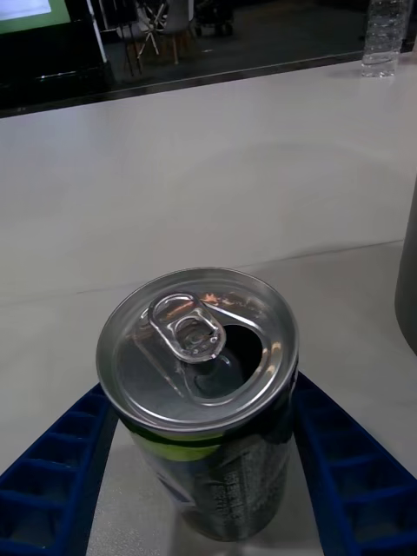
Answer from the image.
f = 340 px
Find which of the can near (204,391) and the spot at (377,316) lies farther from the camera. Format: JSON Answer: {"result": "spot at (377,316)"}
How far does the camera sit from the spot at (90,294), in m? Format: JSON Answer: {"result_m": 0.263}
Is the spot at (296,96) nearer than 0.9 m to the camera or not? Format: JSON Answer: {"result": true}
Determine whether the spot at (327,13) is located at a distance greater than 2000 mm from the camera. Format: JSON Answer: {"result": true}
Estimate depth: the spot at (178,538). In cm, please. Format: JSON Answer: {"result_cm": 14.4}
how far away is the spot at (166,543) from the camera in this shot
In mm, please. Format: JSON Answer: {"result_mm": 143}
